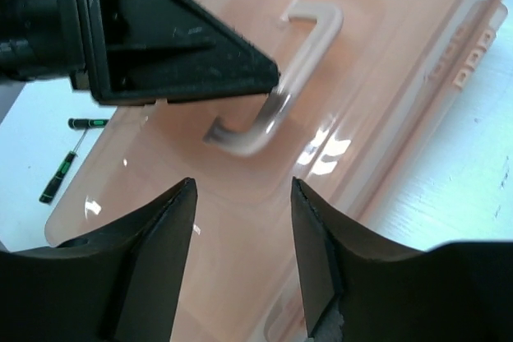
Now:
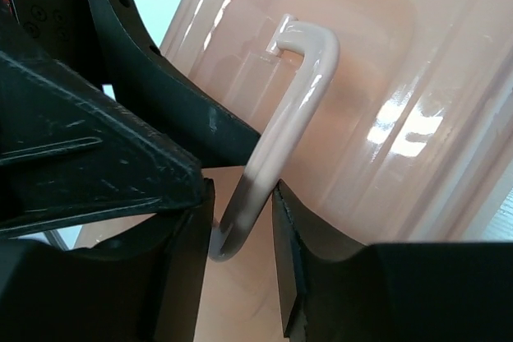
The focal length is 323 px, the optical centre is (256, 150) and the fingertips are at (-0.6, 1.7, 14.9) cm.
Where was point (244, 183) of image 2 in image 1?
[274, 99]
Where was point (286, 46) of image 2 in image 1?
[298, 16]
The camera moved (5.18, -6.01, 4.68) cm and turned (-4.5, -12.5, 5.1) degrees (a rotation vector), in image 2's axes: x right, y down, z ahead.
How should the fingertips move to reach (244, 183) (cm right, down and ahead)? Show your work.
In image 1: (274, 99)
Lens distortion: small
Without the rotation = (274, 99) rotated by (4.5, 12.5, -5.1) degrees = (341, 65)
Parallax in y = 65 - 183 = -118 px
Pixels from centre = 65 - 150 = -85 px
Depth = (focal length · move down - pixels from centre · move ahead) / parallax = (323 · (-6.01) - (-85) · 4.68) / (-118) = (-1941.23 - (-397.8)) / (-118) = -1543.43 / (-118) = 13.1 cm
Right of the camera = (x - centre x) · depth / focal length = (244 - 256) · 13.1 / 323 = -0.5 cm
Down from the camera = (y - centre y) · depth / focal length = (183 - 150) · 13.1 / 323 = 1.3 cm
From the fingertips = (right, down, depth) - fingertips = (-0.5, 1.3, 13.1) - (-0.6, 1.7, 14.9) = (0.1, -0.4, -1.8) cm
Between the fingers? maybe
